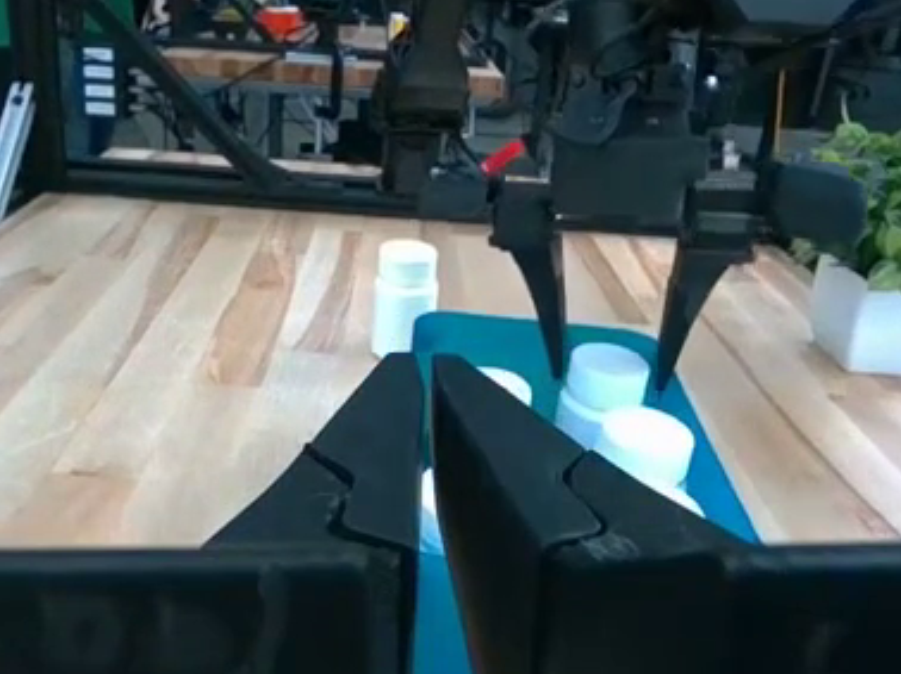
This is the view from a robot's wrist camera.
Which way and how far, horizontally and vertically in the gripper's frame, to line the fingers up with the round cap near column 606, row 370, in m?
Move the gripper 0.081 m to the right and 0.090 m down.
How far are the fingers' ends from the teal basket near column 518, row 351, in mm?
320 mm away.
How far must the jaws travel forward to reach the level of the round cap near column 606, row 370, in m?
About 0.175 m, forward only.
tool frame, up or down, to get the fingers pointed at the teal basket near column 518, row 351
Shift down.
